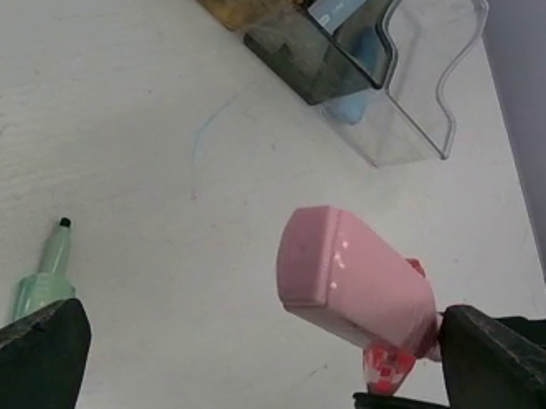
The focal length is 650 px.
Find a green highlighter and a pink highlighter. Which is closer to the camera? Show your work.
Green highlighter: pixel (50, 286), depth ≈ 32.1 cm
Pink highlighter: pixel (347, 282), depth ≈ 11.9 cm
Comparison: 11.9 < 32.1
Answer: pink highlighter
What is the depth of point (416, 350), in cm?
14.4
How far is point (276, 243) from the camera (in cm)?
44.0
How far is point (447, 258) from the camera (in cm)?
57.4
